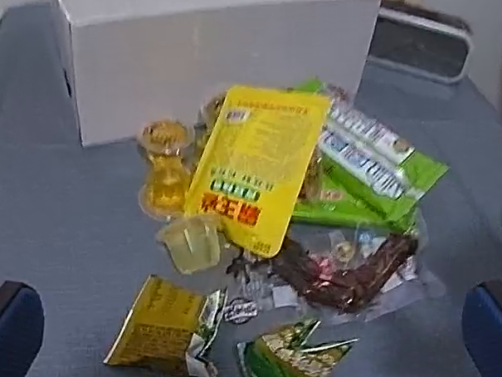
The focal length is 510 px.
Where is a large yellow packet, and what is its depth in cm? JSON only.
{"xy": [263, 137], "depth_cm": 37.7}
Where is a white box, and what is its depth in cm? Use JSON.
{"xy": [171, 17], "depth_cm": 38.0}
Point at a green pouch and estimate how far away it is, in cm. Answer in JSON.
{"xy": [286, 369], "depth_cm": 26.3}
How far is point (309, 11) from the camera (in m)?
0.434
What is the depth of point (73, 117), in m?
0.453
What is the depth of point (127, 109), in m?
0.419
